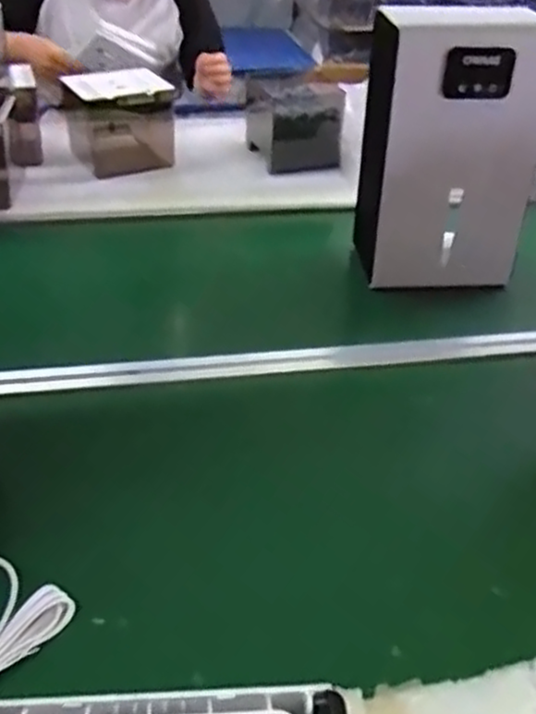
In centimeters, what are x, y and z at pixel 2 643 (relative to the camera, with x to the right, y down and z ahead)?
(-20.0, 21.5, 56.2)

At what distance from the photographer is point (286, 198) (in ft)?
4.30

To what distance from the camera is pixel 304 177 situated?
1.36 meters

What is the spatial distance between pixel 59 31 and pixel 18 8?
0.494 ft

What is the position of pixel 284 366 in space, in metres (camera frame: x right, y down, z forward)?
(0.020, 0.011, 0.894)

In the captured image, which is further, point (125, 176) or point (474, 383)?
point (125, 176)

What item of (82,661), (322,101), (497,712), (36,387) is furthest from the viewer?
(322,101)

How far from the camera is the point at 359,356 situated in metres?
0.92

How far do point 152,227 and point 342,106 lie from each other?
444mm

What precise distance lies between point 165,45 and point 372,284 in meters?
0.94

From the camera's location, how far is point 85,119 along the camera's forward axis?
133.9cm

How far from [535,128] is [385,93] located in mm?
204

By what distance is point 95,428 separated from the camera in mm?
840

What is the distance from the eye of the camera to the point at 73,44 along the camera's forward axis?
1631 mm

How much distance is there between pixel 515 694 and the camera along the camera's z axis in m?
0.53

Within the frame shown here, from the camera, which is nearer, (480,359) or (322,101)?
(480,359)

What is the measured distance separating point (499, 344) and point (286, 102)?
0.67m

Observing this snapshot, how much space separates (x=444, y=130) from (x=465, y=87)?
5.8cm

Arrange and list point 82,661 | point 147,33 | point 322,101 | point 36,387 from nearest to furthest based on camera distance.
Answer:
point 82,661 < point 36,387 < point 322,101 < point 147,33

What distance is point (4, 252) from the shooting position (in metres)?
1.04

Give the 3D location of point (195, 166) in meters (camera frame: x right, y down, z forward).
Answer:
(-0.129, -0.341, 1.321)

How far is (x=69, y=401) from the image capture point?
0.82 m

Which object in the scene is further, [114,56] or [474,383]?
[114,56]
